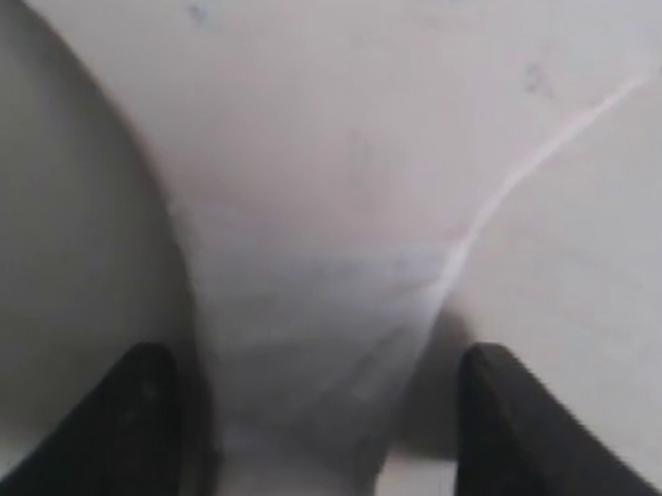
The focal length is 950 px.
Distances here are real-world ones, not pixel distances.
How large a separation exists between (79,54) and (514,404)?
0.060 m

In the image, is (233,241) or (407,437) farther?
(407,437)

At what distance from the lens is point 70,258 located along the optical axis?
0.393ft

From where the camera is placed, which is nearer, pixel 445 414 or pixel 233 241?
pixel 233 241

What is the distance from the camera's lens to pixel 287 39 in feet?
0.333

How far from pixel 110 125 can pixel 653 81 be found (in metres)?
0.066

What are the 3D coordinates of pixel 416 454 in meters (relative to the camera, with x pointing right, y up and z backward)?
(0.011, -0.027, -0.131)

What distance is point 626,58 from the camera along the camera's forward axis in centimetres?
10.4

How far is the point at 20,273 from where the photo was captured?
0.120 meters

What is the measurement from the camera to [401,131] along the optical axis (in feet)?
0.346

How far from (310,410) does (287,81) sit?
39 mm

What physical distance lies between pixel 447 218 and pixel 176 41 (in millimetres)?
36

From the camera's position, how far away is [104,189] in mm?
117

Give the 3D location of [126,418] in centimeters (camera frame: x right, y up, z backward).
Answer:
(-2.1, -1.7, -9.8)

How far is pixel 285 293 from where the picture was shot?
10.8 cm

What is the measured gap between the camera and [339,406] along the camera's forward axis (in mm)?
114

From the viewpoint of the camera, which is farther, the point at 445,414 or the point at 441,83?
the point at 445,414

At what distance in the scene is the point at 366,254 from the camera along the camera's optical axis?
0.109 metres

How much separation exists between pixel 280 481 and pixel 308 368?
0.049 ft

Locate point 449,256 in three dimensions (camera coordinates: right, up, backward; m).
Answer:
(0.014, -0.001, -0.110)
